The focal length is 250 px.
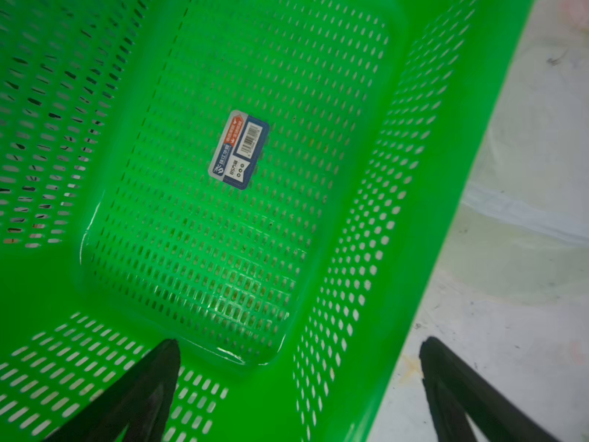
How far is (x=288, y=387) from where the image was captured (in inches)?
6.71

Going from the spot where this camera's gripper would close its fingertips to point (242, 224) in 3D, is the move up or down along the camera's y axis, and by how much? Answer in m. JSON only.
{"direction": "up", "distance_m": 0.045}

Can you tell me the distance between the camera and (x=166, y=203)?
0.692 ft

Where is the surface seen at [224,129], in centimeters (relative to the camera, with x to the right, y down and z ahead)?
(-5.8, -7.1, 20.5)

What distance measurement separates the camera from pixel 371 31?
19.0cm

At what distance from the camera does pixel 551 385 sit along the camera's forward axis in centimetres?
18.4

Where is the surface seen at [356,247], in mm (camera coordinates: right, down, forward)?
(38, 15, 151)

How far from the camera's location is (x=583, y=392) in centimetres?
18.2

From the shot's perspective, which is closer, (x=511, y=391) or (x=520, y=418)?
(x=520, y=418)

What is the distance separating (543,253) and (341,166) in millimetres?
166

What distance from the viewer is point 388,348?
0.311 ft

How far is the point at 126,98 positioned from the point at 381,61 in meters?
0.212

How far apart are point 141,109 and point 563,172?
0.340 m

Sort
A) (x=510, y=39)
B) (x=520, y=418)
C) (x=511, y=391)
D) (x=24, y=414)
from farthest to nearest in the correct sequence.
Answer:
(x=511, y=391) → (x=24, y=414) → (x=510, y=39) → (x=520, y=418)

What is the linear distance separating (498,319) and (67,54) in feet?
1.190

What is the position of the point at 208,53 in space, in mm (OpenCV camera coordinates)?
(-71, -131, 205)

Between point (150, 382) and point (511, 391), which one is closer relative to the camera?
point (150, 382)

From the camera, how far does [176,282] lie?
0.691 ft

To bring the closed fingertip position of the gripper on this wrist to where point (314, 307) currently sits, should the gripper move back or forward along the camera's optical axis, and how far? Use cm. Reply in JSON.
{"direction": "forward", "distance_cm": 8.5}

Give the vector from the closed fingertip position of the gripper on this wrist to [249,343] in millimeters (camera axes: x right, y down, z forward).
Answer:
(-38, 45, 110)

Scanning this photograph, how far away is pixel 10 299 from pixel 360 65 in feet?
0.966

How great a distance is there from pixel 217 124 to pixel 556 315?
0.978 ft

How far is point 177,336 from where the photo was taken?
0.211 m

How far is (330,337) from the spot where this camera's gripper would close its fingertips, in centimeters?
5.1

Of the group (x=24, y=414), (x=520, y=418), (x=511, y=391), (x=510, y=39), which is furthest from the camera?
(x=511, y=391)

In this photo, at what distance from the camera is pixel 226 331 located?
20.7 cm

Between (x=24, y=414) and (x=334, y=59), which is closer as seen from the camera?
(x=24, y=414)
